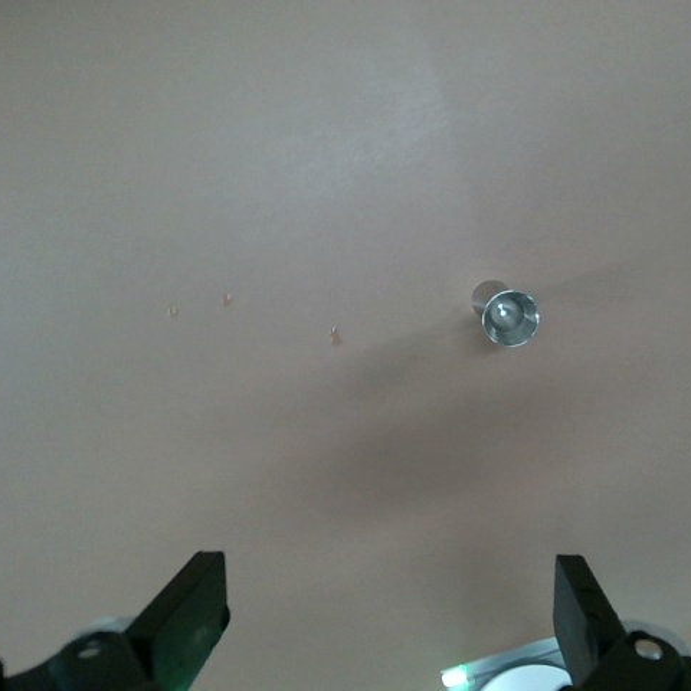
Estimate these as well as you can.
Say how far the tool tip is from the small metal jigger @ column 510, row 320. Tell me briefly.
Around 44 cm, I'd say.
